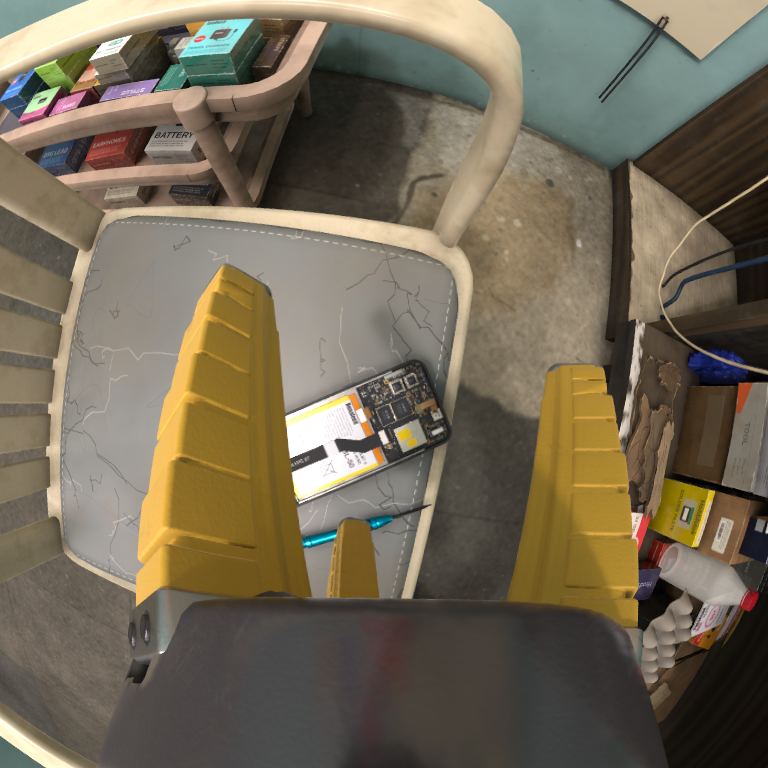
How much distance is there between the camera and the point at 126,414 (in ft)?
0.90

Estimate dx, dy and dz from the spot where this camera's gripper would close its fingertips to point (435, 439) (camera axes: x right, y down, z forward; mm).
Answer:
(41, 35, 164)

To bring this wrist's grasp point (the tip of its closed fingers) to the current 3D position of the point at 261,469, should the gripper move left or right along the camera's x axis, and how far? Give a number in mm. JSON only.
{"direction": "left", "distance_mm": 24}

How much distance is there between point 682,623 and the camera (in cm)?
41.9

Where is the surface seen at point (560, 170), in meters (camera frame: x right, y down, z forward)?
(0.483, -0.584, 0.781)

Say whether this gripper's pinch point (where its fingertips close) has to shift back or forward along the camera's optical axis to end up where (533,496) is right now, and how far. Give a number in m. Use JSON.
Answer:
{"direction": "back", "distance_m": 0.060}

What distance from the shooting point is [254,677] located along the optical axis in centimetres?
2.2

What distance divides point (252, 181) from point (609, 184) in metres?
0.96

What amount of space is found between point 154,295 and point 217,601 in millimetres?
330

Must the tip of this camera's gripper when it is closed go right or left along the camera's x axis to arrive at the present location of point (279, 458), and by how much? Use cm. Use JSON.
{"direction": "left", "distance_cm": 2.3}

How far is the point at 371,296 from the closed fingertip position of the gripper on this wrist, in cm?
18.5

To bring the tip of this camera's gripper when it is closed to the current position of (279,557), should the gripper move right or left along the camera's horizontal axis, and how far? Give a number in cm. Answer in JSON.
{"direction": "left", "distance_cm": 1.9}

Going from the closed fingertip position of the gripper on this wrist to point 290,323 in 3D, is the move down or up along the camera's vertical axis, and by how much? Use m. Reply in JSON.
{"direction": "up", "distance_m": 0.063}

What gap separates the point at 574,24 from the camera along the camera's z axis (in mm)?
392

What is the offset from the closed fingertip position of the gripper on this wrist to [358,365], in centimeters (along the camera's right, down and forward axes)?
(-2.4, -2.7, 16.2)

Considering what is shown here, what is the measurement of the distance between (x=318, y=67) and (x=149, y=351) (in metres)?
0.94

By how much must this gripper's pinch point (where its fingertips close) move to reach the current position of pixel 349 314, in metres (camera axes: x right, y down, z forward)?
(-0.032, -0.070, 0.161)

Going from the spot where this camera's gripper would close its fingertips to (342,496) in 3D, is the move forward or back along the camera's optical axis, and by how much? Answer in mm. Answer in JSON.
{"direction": "forward", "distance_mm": 160}

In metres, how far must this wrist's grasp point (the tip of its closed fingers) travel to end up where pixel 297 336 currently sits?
0.18

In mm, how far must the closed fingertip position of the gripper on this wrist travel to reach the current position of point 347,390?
157
